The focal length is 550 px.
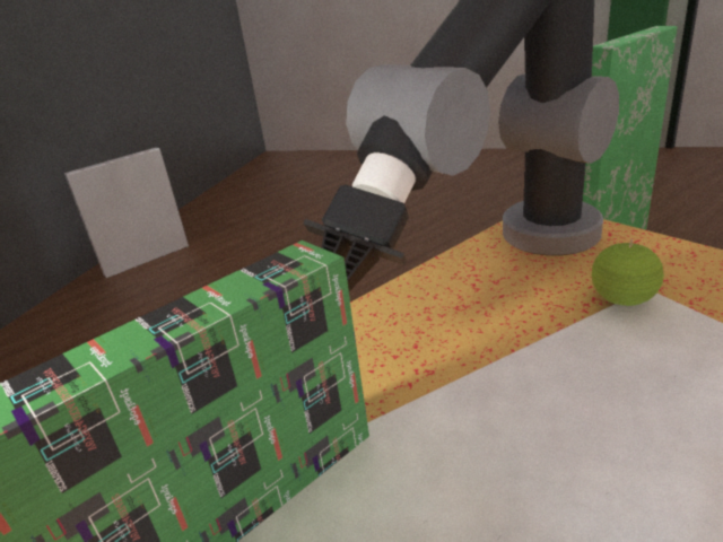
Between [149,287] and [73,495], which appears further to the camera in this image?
[149,287]

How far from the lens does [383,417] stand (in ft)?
1.787

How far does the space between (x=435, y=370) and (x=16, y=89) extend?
2.464 m

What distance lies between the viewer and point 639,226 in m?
2.128

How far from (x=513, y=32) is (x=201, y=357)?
1.579ft

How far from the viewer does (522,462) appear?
0.478 m

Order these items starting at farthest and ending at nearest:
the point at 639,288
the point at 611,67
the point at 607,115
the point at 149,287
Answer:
the point at 149,287
the point at 611,67
the point at 607,115
the point at 639,288

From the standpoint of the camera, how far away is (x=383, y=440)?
0.518 meters

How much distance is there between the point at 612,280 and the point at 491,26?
0.314 m

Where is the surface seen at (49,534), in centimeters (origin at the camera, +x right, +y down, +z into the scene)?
(-18.6, 15.7, 32.7)

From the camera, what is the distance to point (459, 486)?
464 mm

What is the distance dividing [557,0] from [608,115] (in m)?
0.173

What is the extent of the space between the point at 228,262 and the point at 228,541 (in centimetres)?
227.7

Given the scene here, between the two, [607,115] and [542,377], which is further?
[607,115]

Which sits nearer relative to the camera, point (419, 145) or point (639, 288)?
point (419, 145)

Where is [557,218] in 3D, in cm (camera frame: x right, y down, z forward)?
(28.2, -7.6, 79.1)

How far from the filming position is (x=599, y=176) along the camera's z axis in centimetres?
179.7

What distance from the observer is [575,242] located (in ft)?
2.547

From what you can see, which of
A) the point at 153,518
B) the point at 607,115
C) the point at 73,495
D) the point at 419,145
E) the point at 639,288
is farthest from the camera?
the point at 607,115

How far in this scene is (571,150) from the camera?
0.717 metres

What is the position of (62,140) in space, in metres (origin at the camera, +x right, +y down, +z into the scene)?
(-1.386, -0.605, 2.545)

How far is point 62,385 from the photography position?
0.325 m

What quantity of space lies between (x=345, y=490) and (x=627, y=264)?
0.402 m
